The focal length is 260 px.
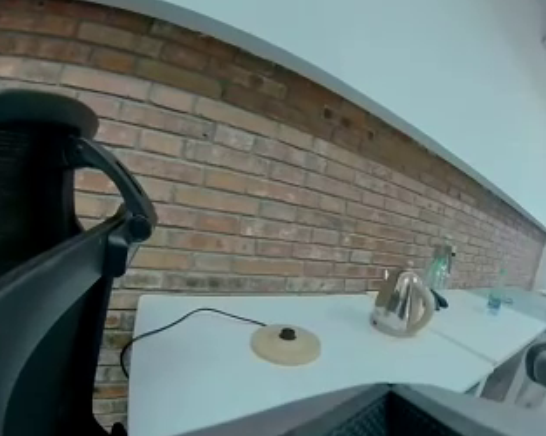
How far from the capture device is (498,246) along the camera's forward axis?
1.486 meters

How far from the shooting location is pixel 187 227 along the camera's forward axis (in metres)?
0.782

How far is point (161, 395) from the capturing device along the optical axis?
0.386 meters

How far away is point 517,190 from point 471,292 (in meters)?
0.795

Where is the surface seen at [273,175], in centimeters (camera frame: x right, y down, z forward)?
(-0.3, -13.1, 84.7)

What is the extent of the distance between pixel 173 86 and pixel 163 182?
249 millimetres

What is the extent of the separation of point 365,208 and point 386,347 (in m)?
0.556

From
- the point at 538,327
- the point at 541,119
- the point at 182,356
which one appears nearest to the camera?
the point at 182,356

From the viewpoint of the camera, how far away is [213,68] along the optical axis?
744 millimetres

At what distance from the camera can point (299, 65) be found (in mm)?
713

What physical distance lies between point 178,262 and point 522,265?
2.919m

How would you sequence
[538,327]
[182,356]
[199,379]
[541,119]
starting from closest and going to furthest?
1. [199,379]
2. [182,356]
3. [538,327]
4. [541,119]

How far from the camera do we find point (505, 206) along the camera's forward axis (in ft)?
4.727

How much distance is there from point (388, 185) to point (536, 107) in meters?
1.577

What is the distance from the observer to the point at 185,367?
468 millimetres

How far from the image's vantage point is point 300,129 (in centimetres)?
85.4

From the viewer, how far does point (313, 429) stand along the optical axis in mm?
61

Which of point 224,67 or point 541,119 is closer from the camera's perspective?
point 224,67

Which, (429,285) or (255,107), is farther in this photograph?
(429,285)

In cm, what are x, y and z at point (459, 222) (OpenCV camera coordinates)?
(103.5, 0.1, 123.6)

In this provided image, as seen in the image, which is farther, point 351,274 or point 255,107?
point 351,274

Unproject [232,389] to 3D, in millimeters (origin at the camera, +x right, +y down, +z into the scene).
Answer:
(-88, 284, 419)

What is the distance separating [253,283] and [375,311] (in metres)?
0.397
